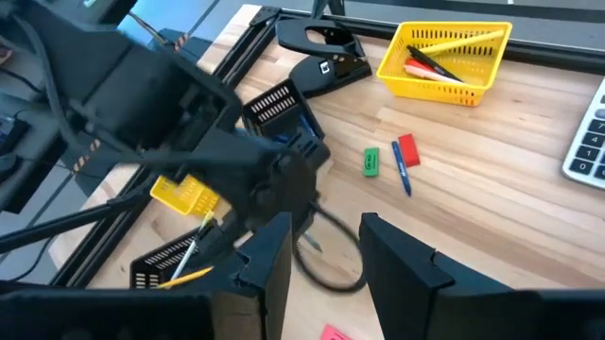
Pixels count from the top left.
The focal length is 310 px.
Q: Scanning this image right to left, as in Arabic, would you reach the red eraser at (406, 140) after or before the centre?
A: Before.
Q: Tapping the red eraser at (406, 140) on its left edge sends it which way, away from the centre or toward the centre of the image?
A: Away from the centre.
